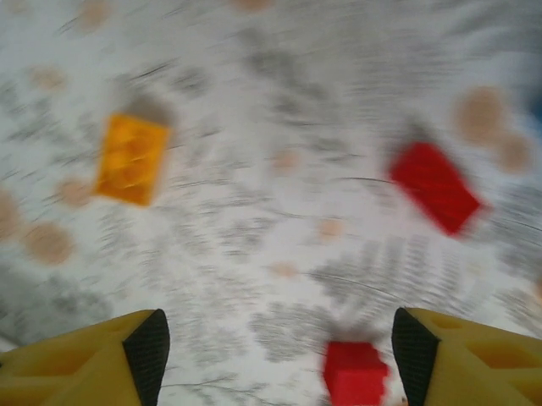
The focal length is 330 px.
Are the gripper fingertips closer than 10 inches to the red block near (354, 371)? Yes.
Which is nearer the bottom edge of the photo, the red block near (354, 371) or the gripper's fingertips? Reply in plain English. The red block near (354, 371) is closer to the bottom edge than the gripper's fingertips.
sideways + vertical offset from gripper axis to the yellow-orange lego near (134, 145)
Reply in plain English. Move 3.2 inches left and 0.8 inches up.
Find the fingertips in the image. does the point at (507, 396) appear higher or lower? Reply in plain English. The point at (507, 396) is lower in the image.
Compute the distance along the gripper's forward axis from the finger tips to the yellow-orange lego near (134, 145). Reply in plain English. About 4.3 inches.
